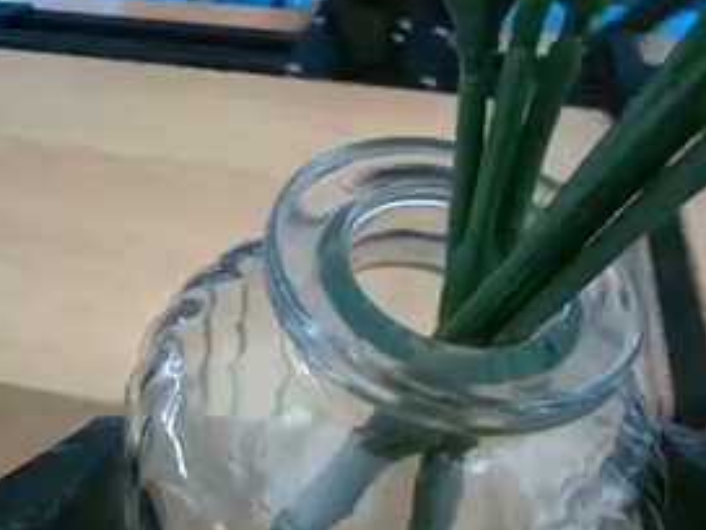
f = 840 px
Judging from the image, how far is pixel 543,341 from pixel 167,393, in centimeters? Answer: 4 cm
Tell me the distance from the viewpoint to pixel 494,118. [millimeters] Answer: 80 mm
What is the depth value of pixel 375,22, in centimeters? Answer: 66 cm
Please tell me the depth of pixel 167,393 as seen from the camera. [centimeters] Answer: 10 cm
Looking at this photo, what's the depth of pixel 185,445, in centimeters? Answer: 9 cm
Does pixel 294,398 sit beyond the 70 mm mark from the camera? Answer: yes
